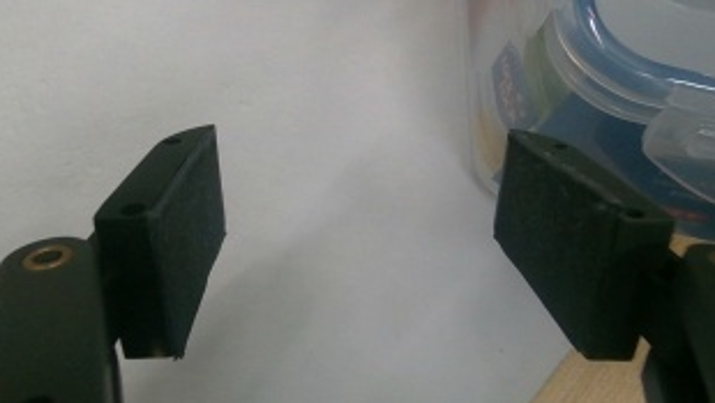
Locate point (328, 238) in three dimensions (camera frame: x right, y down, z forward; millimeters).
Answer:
(-9, 10, 146)

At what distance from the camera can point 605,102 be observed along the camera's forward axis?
0.383 feet

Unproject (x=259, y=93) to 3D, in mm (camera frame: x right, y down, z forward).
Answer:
(-33, -37, 165)

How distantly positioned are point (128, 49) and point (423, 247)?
0.12 metres

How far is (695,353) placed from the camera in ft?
0.21

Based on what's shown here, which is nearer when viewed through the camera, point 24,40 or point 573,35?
point 573,35

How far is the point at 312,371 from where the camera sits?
0.13 m

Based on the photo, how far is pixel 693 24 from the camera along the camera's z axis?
0.399ft

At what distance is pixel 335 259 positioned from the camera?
14.3 centimetres

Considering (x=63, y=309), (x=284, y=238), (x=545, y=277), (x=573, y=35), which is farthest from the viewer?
(x=284, y=238)

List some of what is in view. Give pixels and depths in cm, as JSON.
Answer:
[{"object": "container", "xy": [649, 28], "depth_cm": 11.7}]

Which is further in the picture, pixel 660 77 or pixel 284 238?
pixel 284 238

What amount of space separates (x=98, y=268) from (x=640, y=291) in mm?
82

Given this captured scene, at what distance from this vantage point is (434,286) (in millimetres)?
146

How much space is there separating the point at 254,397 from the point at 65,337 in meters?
0.07

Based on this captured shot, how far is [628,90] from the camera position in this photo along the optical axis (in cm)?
11.4

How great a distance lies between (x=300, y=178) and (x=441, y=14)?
0.336 feet

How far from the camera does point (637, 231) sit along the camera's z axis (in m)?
0.08
